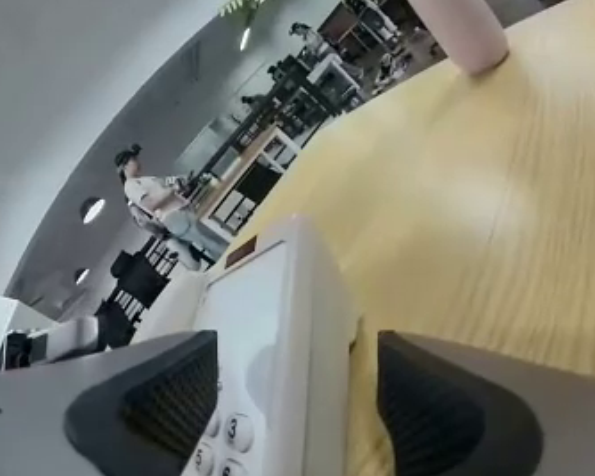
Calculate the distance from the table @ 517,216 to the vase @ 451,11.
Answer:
Straight line: 20.1 centimetres.
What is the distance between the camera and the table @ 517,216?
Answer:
That's 13.1 centimetres.
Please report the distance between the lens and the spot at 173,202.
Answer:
211.8 centimetres.
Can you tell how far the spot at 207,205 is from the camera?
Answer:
The spot at 207,205 sits about 209.3 centimetres away.
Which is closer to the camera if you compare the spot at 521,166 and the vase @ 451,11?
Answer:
the spot at 521,166
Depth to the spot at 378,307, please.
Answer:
I'd estimate 18.4 centimetres.
